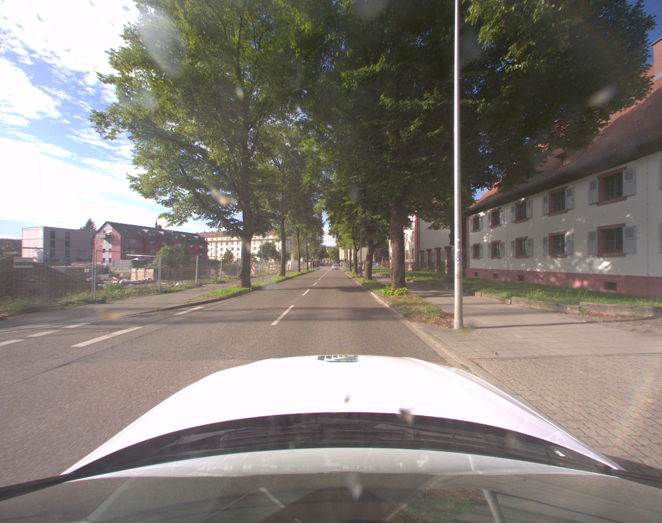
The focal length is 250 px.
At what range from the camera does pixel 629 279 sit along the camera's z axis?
12.6 metres

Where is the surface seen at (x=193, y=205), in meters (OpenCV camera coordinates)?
(-8.06, -3.22, 14.81)

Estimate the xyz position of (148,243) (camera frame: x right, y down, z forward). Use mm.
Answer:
(-57732, -5457, 80047)

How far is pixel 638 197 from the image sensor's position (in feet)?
40.1

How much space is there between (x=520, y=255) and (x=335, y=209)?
671 inches

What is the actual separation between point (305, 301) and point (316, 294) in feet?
8.17

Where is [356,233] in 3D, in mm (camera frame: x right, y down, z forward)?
(3201, -3520, 31603)

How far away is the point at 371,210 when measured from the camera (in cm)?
2068

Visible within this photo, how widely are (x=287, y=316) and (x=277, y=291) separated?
7.47 metres

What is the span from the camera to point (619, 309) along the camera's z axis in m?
6.26

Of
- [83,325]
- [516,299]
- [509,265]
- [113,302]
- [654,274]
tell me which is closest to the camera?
[83,325]

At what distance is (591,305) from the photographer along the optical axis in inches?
260

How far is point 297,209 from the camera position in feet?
77.7

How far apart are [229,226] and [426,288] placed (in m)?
12.0

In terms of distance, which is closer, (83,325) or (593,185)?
(83,325)

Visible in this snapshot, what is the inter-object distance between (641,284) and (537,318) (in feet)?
37.3

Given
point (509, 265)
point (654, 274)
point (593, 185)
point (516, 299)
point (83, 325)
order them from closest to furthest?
point (83, 325), point (516, 299), point (654, 274), point (593, 185), point (509, 265)

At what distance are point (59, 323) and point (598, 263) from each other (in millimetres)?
23759

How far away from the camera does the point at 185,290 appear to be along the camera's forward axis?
14760 millimetres

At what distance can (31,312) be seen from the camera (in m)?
7.85

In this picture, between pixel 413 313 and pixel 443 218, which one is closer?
pixel 413 313

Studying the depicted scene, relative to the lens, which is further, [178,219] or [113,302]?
[178,219]

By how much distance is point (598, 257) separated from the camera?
14139 mm
